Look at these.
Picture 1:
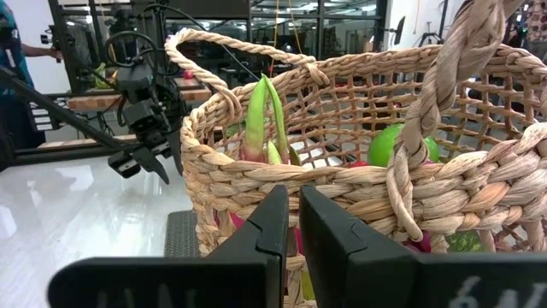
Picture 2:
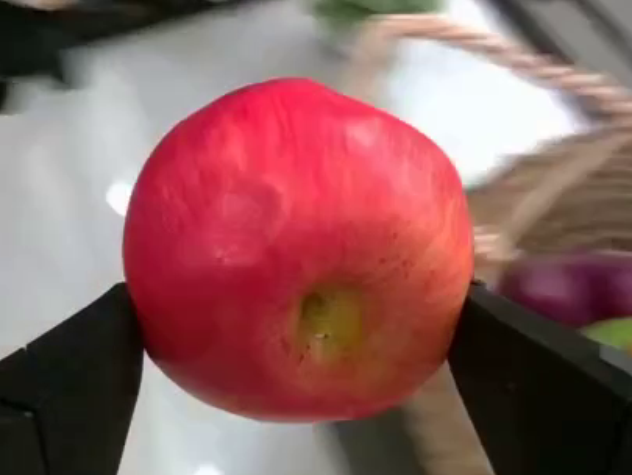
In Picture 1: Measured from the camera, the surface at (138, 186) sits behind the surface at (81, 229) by 5.0 in.
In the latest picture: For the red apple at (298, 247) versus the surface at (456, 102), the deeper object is the surface at (456, 102).
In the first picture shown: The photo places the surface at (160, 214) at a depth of 16.8 in.
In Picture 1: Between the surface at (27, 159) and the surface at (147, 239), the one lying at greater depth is the surface at (27, 159).
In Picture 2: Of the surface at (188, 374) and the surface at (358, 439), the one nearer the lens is the surface at (188, 374).
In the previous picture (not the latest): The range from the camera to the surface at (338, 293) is 2.5 in.
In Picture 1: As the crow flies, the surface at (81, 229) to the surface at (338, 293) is 17.3 in.
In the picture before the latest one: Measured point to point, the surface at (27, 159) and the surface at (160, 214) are 17.7 in apart.
